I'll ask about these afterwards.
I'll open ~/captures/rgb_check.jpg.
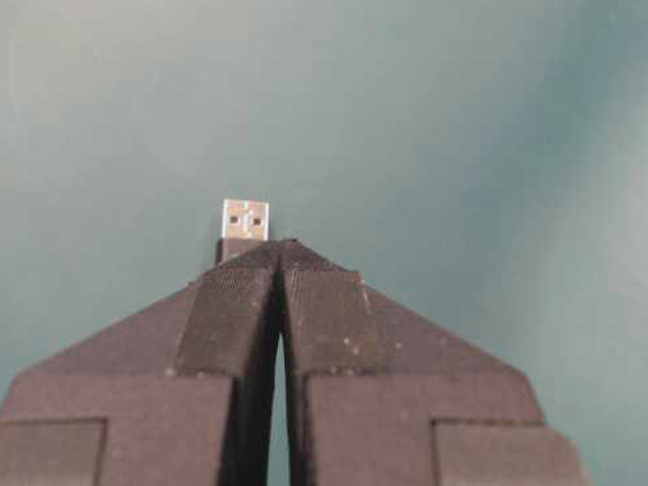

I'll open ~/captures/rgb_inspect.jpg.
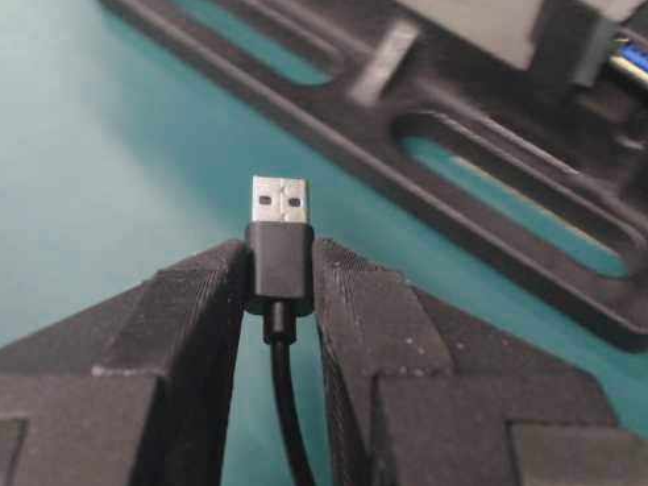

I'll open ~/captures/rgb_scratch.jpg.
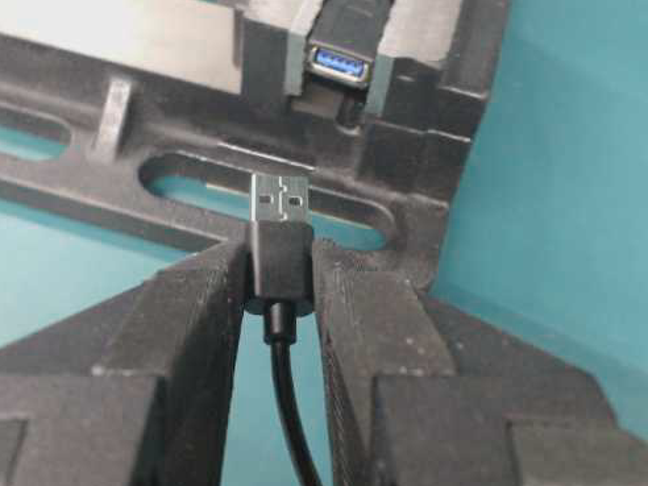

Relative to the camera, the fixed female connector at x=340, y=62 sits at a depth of 218 mm.
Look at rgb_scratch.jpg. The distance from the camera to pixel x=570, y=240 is 255 mm.
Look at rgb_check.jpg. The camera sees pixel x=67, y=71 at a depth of 252 mm.
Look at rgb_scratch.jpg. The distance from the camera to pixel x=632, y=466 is 73 mm.
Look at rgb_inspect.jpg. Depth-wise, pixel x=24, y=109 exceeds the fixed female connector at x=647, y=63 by 43 mm.
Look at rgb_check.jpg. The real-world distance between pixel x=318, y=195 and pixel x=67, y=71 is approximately 85 mm.
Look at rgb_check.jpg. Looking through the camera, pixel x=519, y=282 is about 225 mm away.
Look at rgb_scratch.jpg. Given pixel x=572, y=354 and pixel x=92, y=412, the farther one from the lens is pixel x=572, y=354.
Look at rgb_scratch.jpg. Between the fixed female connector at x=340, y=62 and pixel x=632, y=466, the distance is 160 mm.
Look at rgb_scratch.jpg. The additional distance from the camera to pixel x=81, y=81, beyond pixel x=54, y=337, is 149 mm.
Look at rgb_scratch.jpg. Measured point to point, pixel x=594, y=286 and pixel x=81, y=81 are 157 mm apart.
